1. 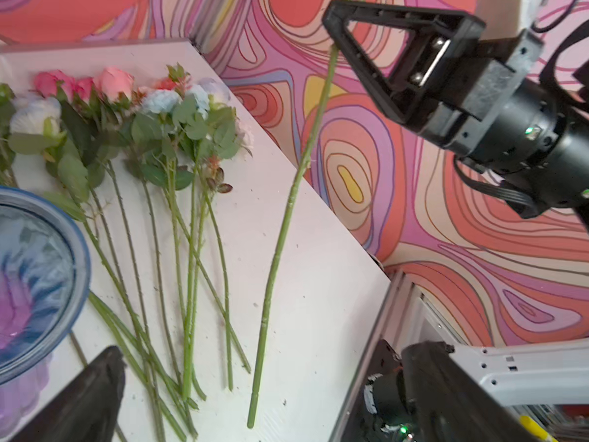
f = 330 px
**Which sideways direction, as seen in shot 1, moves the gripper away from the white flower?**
right

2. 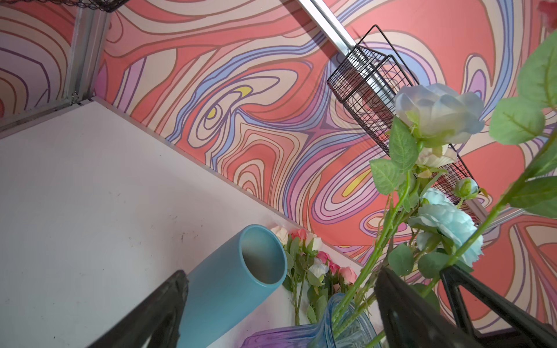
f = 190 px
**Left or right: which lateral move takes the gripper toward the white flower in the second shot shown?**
right

